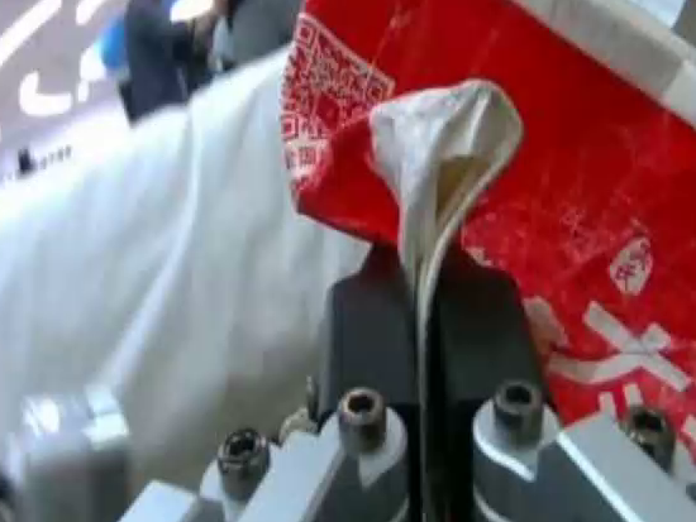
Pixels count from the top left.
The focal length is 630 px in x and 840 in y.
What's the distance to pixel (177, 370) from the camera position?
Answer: About 51.7 centimetres
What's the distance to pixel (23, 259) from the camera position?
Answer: About 51.8 centimetres
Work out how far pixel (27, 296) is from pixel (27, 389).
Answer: About 5.6 centimetres
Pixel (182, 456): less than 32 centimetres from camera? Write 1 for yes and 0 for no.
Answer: 0
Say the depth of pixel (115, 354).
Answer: About 51.3 centimetres
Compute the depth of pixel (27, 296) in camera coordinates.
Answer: About 51.2 centimetres
